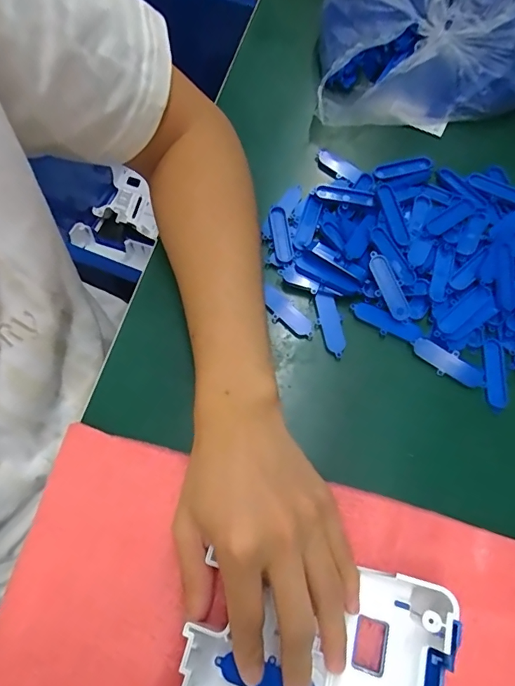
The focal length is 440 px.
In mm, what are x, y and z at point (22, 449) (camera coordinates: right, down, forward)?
(-198, 90, 369)

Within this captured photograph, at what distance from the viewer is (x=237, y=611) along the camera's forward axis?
0.744ft

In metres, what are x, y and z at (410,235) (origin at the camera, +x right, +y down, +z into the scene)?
(0.119, -0.084, 0.342)

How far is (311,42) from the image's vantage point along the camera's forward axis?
17.52 inches

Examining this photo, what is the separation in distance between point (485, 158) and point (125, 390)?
39.5 centimetres

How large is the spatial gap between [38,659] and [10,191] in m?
0.275

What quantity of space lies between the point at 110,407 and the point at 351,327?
197 mm

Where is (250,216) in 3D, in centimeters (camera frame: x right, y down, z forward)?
(-0.5, -9.2, 31.9)

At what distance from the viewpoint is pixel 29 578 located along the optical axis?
27.2 centimetres

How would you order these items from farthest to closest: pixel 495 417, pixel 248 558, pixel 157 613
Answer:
pixel 495 417
pixel 157 613
pixel 248 558

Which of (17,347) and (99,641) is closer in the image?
(99,641)

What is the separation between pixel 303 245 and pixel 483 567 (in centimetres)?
25.6

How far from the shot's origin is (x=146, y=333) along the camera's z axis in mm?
341

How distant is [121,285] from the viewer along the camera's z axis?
0.531 m

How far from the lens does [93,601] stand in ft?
0.885

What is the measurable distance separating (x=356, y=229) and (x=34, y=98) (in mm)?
233

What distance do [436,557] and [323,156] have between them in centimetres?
33.5

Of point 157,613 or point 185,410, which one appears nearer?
point 157,613

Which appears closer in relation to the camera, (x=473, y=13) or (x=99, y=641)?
(x=99, y=641)

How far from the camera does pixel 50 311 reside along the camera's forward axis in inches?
12.09

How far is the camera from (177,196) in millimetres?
318

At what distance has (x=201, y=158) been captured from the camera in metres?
0.326

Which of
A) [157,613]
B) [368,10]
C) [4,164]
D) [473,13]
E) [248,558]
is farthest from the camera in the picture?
[368,10]
